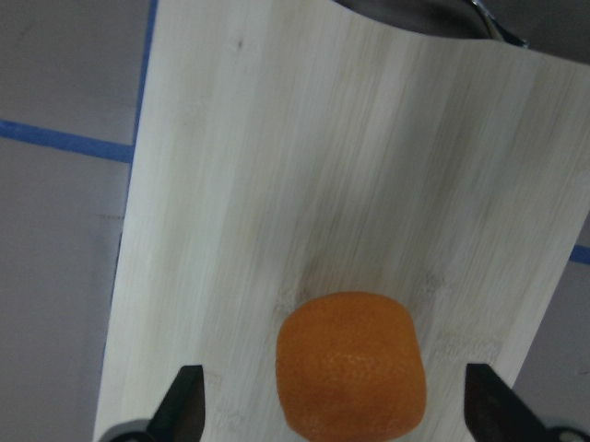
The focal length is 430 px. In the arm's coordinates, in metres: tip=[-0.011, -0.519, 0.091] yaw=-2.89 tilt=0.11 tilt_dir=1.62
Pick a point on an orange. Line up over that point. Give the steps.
Orange: at (350, 364)
Spot straight below the gripper: (327, 336)
Error right in the image ≈ 0.009 m
Error up in the image ≈ -0.008 m
Image right, in the arm's axes = (cos(yaw), sin(yaw)) = (cos(-2.89), sin(-2.89)) = (-0.969, -0.249)
Image up, in the arm's axes = (-sin(yaw), cos(yaw)) = (0.249, -0.969)
Move = error right × image right + error up × image up = 0.009 × (-0.969, -0.249) + (-0.008) × (0.249, -0.969) = (-0.011, 0.006) m
Target = tip + move = (-0.011, -0.519) + (-0.011, 0.006) = (-0.022, -0.513) m
Length of the move = √((-0.011)² + 0.006²) = 0.013 m
Already lined up (within 0.02 m)? 0.013 < 0.02, so yes
